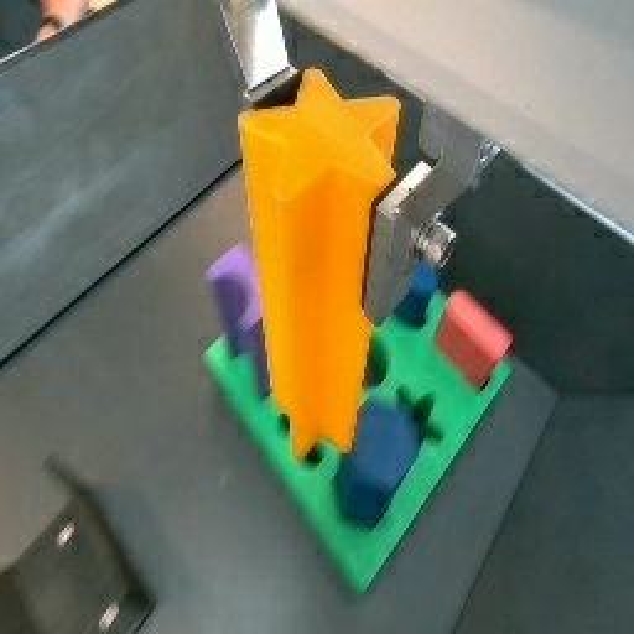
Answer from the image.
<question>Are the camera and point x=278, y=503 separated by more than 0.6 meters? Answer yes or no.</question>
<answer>No</answer>
